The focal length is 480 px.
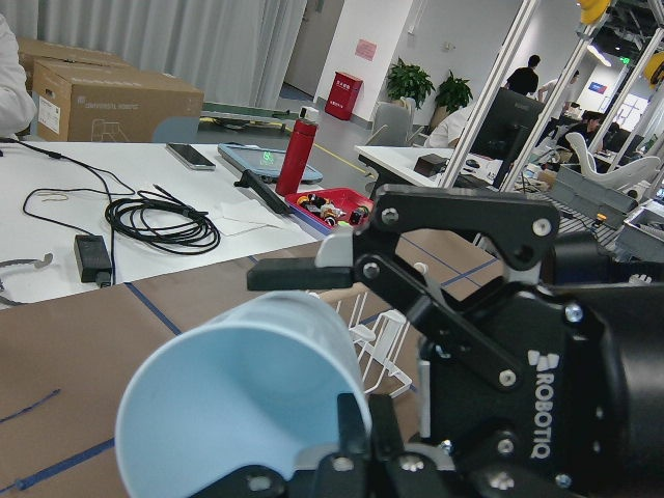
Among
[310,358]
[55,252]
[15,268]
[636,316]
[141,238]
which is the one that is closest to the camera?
[636,316]

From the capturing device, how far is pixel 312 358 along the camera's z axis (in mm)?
215

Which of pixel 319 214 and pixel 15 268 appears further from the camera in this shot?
pixel 319 214

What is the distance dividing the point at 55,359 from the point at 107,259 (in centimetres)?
29.7

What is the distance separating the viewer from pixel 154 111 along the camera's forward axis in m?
2.947

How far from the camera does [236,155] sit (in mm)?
1473

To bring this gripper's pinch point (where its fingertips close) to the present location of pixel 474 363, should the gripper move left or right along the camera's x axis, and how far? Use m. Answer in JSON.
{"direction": "right", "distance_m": 0.036}

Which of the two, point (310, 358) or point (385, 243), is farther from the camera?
point (310, 358)

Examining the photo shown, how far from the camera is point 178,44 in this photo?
3783 mm

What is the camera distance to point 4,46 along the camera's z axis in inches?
52.77

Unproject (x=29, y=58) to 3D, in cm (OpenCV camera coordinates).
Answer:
(-168.8, -104.5, 262.4)

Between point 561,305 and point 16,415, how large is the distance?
512mm

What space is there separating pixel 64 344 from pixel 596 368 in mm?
576

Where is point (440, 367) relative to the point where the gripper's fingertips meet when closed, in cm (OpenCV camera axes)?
(2.5, -1.6, 1.2)

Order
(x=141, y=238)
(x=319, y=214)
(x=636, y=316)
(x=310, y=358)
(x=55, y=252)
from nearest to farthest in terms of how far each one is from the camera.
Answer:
(x=636, y=316)
(x=310, y=358)
(x=55, y=252)
(x=141, y=238)
(x=319, y=214)

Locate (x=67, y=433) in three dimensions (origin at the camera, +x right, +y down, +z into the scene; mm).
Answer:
(-263, 181, 468)

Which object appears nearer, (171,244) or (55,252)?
(55,252)

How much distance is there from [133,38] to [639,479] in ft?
13.211

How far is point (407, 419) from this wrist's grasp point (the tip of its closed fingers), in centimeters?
52.6

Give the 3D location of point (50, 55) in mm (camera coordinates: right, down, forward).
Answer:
(-1649, -1113, 2753)

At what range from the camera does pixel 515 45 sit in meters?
1.150

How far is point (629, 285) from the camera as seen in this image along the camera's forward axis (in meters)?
0.167

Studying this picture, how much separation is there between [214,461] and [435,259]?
102.2cm

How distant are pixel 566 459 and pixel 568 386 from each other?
0.026 metres

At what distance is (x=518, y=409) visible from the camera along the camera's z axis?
16.9 centimetres

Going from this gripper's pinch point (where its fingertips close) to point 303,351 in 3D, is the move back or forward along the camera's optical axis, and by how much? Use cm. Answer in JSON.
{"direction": "forward", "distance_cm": 5.3}

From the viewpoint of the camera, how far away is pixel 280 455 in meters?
0.189
